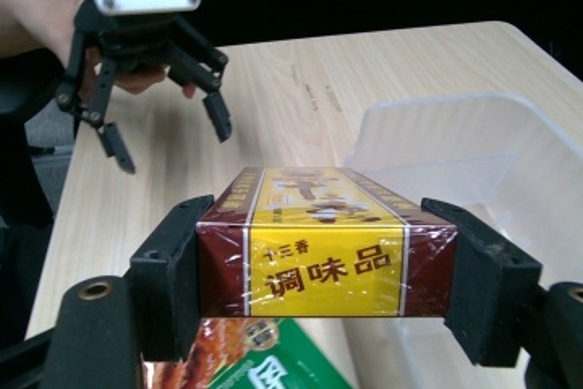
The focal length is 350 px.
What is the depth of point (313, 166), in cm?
34.9
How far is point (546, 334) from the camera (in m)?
0.063
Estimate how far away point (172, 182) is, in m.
0.338
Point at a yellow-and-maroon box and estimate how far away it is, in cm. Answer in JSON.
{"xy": [321, 247], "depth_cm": 7.8}
